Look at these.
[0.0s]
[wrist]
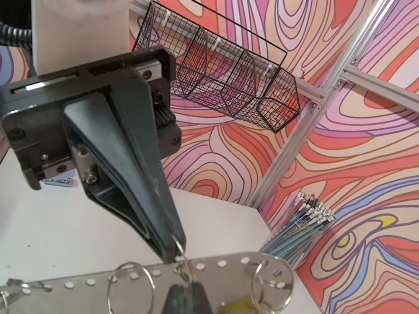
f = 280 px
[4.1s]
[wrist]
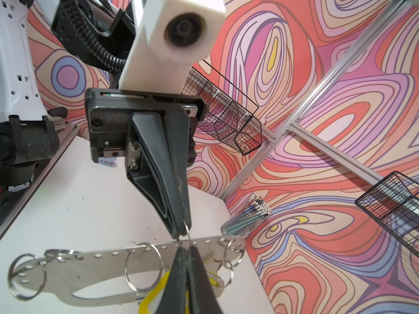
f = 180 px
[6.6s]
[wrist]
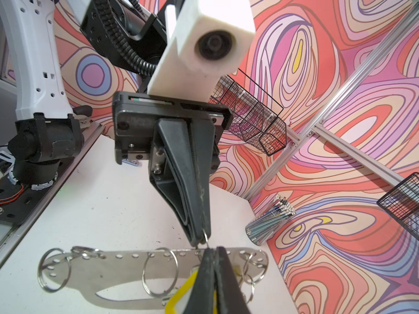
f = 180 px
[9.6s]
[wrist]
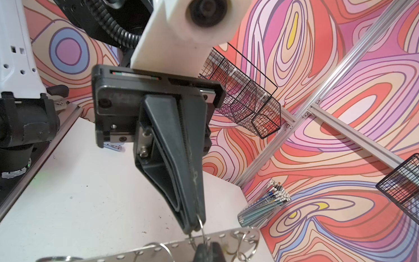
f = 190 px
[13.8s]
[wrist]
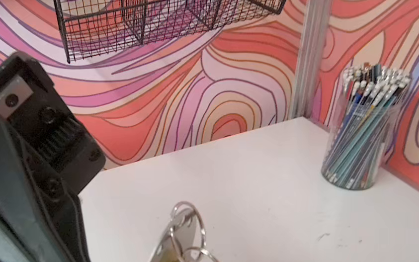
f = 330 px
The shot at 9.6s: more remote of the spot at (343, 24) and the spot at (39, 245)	the spot at (343, 24)
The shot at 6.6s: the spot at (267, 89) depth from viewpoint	68.1 cm
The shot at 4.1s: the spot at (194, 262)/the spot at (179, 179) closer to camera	the spot at (194, 262)
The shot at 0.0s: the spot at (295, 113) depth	63.9 cm
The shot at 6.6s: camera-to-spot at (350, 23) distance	61.9 cm
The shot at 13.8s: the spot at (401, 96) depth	58.4 cm
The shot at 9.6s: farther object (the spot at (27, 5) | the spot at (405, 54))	the spot at (405, 54)
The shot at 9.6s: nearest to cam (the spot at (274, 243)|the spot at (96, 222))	the spot at (96, 222)
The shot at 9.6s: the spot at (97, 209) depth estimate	38.6 cm
